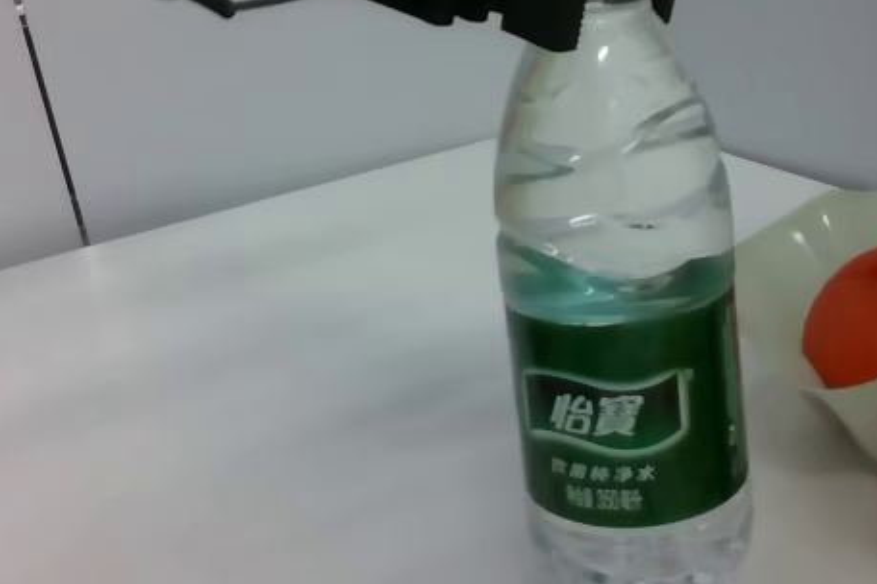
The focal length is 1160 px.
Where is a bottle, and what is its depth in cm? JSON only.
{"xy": [612, 189], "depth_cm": 28.6}
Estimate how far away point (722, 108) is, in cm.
79.8
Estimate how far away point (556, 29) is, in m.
0.268
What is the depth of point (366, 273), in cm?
68.2
